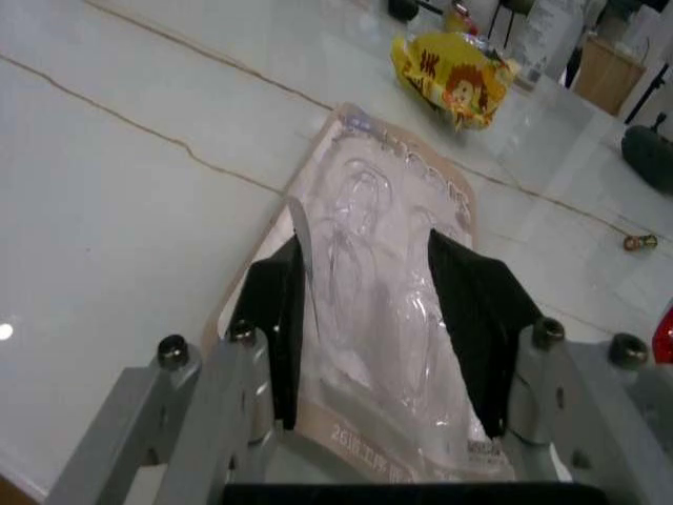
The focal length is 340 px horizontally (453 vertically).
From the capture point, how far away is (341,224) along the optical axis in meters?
0.170

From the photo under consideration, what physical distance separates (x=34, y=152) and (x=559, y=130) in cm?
52.8

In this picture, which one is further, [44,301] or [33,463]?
[44,301]

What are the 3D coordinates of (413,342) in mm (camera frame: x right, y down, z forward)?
(34, 28, 143)

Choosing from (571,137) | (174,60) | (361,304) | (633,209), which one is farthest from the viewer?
(571,137)

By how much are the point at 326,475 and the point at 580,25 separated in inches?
39.08

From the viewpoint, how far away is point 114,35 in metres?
0.209

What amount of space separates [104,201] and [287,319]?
0.317 feet

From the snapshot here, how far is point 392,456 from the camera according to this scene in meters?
0.110

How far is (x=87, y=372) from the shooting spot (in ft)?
0.329

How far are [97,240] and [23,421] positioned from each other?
5.2cm

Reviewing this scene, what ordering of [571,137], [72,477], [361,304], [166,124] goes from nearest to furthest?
[72,477], [361,304], [166,124], [571,137]

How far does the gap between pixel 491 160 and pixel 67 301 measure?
30.4cm

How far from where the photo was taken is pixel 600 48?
1.630m

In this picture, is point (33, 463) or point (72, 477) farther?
point (33, 463)

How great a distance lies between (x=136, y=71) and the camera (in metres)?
0.194

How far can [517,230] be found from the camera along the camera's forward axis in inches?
9.43

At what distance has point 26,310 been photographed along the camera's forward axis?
0.342 feet

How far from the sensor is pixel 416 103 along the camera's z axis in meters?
0.316

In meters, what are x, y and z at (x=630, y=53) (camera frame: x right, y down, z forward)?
(1.453, -0.737, 1.640)

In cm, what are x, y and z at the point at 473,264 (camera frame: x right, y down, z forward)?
(4.5, 0.2, 10.8)

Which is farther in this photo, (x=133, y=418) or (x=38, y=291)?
(x=38, y=291)

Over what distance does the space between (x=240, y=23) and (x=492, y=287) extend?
26.8cm
